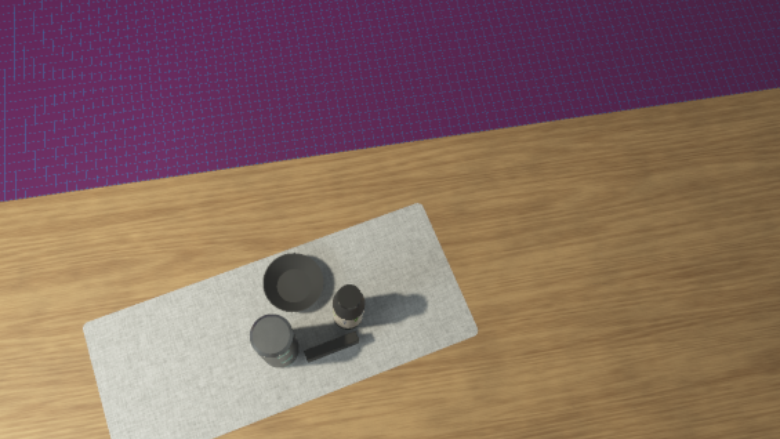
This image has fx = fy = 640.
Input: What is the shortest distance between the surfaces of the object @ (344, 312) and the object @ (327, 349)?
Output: About 0.8 centimeters.
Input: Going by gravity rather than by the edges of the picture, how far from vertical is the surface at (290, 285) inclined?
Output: About 90 deg.
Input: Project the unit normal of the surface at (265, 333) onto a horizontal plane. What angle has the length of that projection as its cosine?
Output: About 90 deg.
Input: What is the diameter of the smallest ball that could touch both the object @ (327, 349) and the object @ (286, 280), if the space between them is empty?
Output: About 5.4 centimeters.
